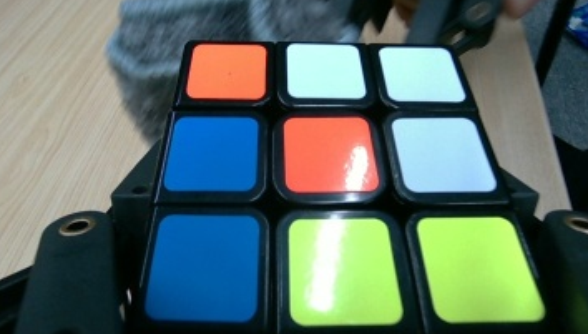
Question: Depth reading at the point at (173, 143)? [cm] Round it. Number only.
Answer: 7

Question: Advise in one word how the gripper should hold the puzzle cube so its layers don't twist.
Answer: Gently

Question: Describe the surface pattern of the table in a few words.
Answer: Light wood grain

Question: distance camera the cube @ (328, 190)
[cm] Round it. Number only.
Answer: 7

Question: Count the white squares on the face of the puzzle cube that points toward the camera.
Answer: There are three white squares.

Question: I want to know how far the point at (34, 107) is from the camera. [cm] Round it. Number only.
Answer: 30

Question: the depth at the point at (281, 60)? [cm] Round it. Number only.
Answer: 9

